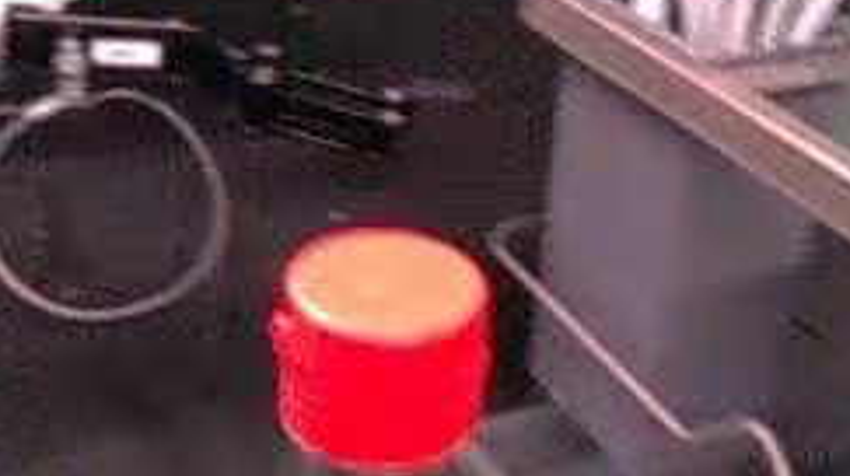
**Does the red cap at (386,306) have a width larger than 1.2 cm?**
Yep

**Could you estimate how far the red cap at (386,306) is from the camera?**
19.2 cm

